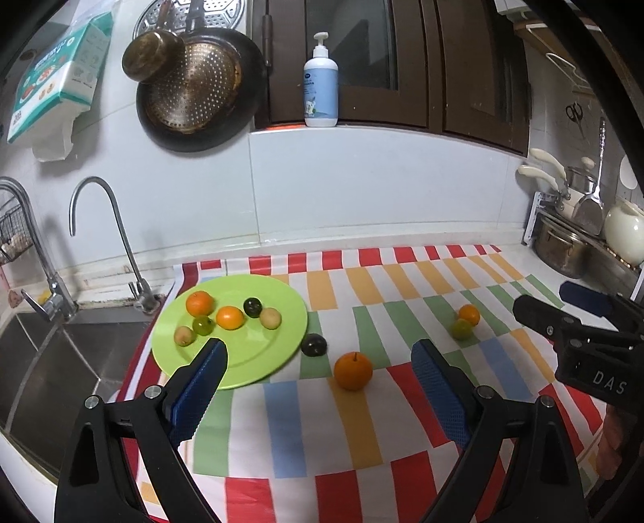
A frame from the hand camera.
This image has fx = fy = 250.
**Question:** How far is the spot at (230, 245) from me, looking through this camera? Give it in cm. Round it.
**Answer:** 44 cm.

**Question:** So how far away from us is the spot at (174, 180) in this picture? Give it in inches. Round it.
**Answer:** 14 in.

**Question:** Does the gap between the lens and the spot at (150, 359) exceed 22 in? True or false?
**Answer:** False.

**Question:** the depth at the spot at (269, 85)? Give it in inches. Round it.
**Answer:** 14 in.

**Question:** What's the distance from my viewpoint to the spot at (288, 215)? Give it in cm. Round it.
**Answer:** 44 cm.

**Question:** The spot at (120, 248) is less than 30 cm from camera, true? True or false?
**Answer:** False.

